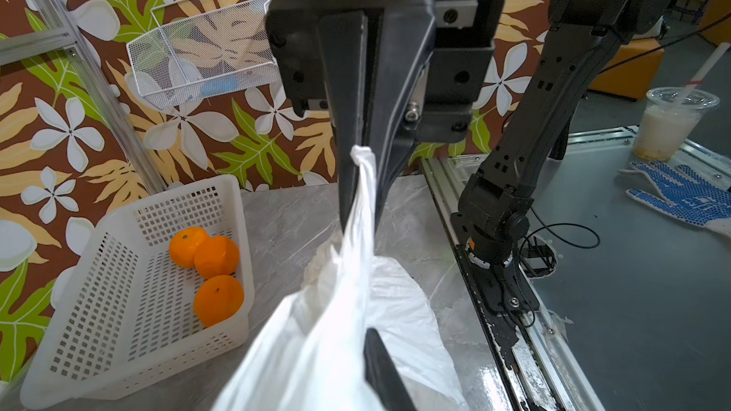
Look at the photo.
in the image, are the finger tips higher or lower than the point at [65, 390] higher
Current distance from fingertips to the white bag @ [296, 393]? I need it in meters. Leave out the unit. 0.032
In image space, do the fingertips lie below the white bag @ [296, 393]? no
